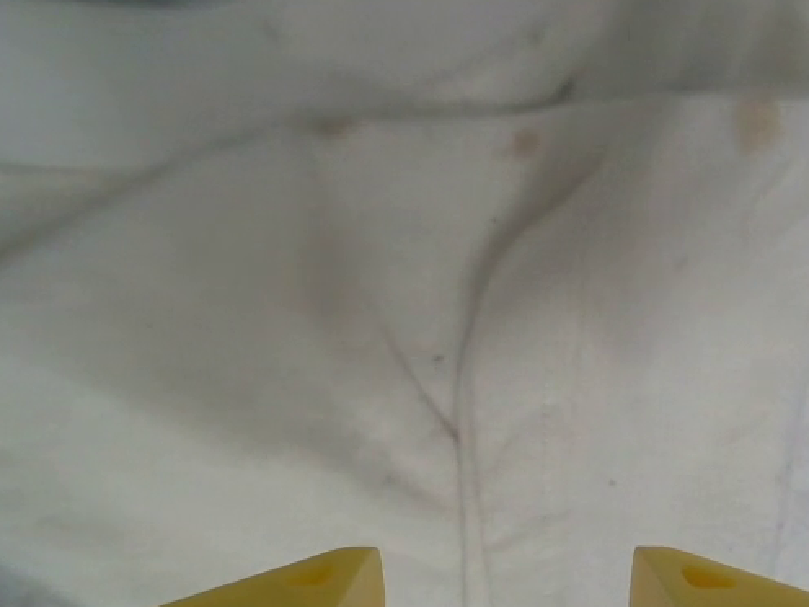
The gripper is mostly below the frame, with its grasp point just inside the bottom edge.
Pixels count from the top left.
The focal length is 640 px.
<question>State the lateral offset of the t-shirt at pixel (620,276) with respect to the gripper tips.
(A) right: 1.0 inches (B) left: 1.0 inches</question>
<answer>A</answer>
<question>Using the camera on my hand, how far up or down is the t-shirt at pixel (620,276) from where I point?
(A) down: 1.0 inches (B) up: 1.0 inches</question>
<answer>B</answer>
<question>How much approach distance remains between the fingertips and the t-shirt at pixel (620,276)?
(A) 9.8 inches (B) 2.5 inches (C) 4.9 inches (D) 19.6 inches</question>
<answer>B</answer>
